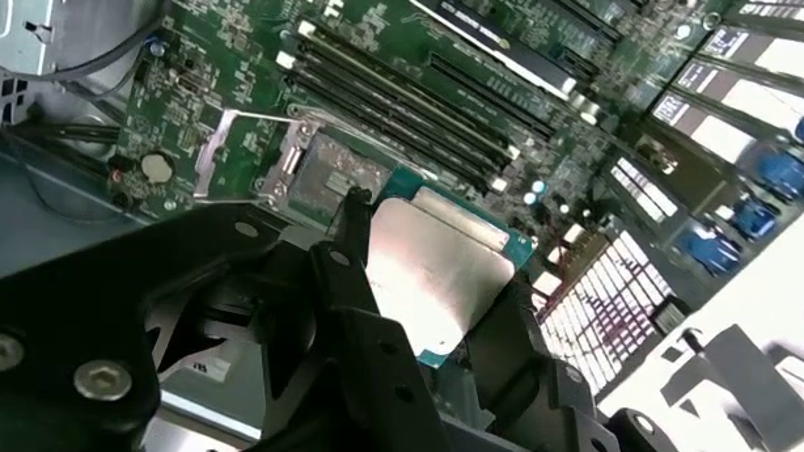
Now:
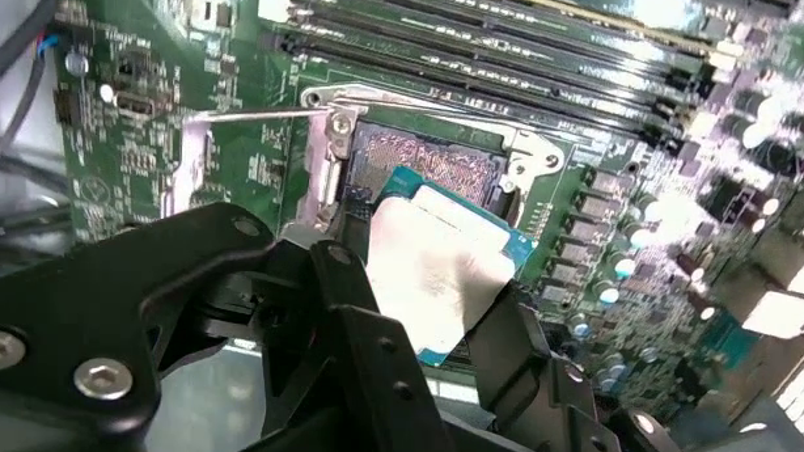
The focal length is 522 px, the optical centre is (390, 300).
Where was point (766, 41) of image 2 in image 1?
[542, 150]
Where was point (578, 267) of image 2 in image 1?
hidden
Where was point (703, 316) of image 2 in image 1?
hidden
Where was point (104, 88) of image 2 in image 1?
[171, 70]
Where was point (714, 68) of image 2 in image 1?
[510, 157]
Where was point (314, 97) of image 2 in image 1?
[295, 109]
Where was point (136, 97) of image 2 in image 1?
[189, 80]
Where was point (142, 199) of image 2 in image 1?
[170, 139]
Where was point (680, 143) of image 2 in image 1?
[487, 191]
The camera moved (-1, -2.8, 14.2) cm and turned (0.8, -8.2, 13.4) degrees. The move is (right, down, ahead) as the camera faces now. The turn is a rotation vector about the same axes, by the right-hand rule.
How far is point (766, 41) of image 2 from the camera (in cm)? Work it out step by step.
In image 1: (542, 150)
Lens distortion: small
Without the rotation = (542, 150) rotated by (-0.8, 8.2, -13.4) degrees = (585, 109)
Disparity in x = 585 - 766 = -181 px
Pixels from centre = 585 - 390 = 195 px
Depth = (focal length * move right - pixels from centre * move ahead) / disparity = (522 * (-1) - 195 * 14.2) / (-181) = (-522 - 2769) / (-181) = -3291 / (-181) = 18.2 cm
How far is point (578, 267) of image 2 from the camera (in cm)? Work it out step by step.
In image 1: hidden, so can't triangulate
Estimated depth ~ 22.5 cm
